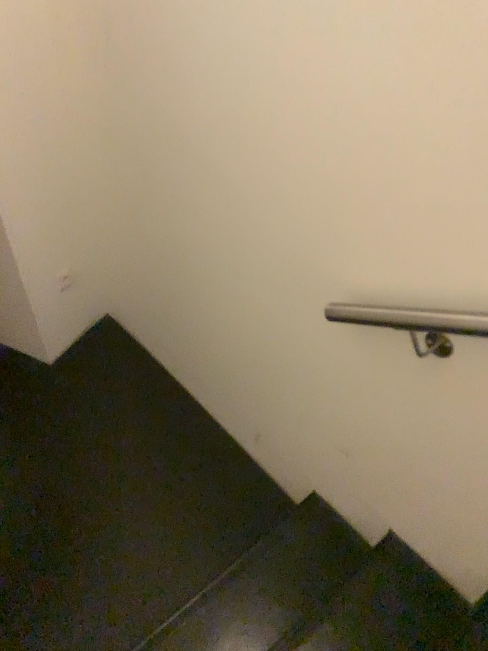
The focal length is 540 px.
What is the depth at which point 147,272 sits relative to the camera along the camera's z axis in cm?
203

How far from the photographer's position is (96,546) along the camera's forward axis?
5.90ft

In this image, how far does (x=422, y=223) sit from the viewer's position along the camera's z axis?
96 centimetres

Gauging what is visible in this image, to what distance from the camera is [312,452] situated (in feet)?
5.47

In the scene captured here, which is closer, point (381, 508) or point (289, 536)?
point (381, 508)

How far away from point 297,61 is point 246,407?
117 cm

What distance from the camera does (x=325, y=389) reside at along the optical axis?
4.75 feet

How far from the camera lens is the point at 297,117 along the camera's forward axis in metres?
1.08

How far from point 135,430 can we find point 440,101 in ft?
5.56

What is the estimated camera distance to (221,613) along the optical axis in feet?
4.89

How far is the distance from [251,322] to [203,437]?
718 mm

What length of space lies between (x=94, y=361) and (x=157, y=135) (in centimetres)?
120

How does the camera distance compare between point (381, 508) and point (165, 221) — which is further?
point (165, 221)

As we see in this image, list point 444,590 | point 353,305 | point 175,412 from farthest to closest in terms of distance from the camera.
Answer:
point 175,412
point 444,590
point 353,305

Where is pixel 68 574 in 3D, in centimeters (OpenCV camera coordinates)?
(-56, 83, 173)

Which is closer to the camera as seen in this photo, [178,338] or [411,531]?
[411,531]

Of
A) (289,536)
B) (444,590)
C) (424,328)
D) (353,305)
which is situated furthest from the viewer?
(289,536)

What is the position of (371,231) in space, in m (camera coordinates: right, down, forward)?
(0.26, -0.17, 1.07)

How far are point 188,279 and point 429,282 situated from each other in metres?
0.95

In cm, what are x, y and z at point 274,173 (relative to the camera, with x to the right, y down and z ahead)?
(7, -33, 122)

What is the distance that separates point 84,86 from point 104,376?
3.85 feet

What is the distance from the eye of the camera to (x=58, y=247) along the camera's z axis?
2141 millimetres

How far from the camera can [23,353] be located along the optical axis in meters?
2.39
